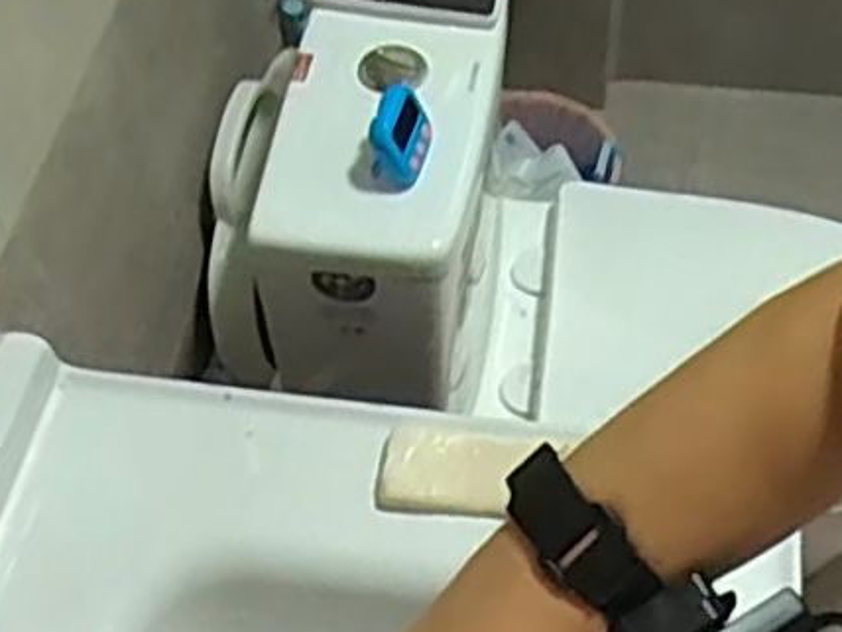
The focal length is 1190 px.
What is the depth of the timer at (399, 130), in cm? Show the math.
Edge pixels: (412, 88), (378, 179)
True size ≈ 7.2 cm
Size in the image = √((412 − 378)² + (179 − 88)²) = 97 px
Depth = focal length × true size ÷ size in the image = 1190 × 7.2 ÷ 97 = 88.3 cm
